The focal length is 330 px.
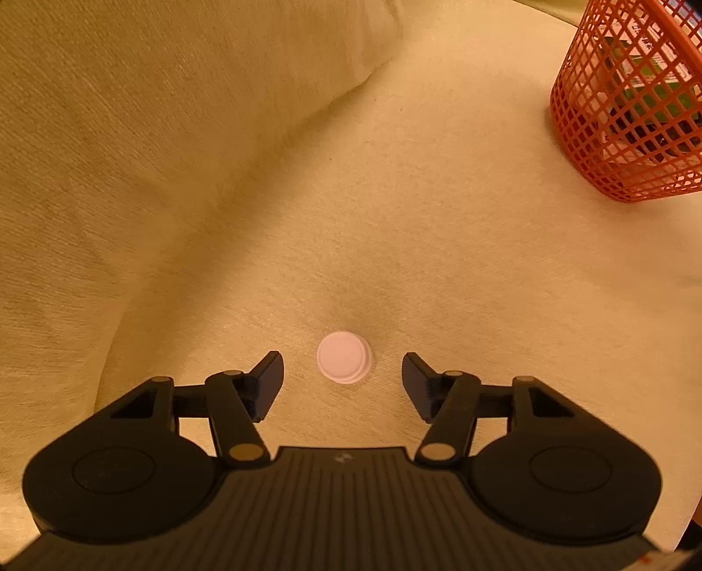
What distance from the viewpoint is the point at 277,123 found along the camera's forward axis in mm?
204

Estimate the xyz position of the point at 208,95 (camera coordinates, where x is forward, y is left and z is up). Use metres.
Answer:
(0.129, 0.064, 0.088)

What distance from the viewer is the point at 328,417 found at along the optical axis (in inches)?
6.33

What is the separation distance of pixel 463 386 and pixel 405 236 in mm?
126

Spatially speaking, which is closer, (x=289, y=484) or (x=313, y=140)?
(x=289, y=484)

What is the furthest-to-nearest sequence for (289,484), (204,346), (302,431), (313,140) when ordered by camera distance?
(313,140) > (204,346) > (302,431) > (289,484)

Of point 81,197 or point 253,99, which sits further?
point 253,99

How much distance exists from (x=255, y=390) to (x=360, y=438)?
0.080 metres

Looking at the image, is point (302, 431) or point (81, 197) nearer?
point (81, 197)

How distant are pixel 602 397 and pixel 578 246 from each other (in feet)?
0.335

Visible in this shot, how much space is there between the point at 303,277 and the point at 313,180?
7.5 centimetres

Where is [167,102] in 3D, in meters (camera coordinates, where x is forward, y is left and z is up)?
(0.110, 0.075, 0.075)

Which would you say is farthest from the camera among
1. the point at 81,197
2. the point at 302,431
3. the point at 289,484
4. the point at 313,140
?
the point at 313,140

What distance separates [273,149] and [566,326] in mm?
231

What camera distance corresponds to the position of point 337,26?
17.9 cm

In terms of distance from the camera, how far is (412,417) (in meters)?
0.154

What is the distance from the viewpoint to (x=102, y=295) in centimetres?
12.8

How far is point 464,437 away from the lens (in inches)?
2.49

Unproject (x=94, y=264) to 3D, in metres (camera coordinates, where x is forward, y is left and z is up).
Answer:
(0.116, 0.112, 0.006)

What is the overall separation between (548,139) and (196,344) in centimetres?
31.5

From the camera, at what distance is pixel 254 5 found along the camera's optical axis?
0.113m

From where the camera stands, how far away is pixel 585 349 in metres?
0.152

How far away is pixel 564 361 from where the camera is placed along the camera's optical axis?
0.152 m
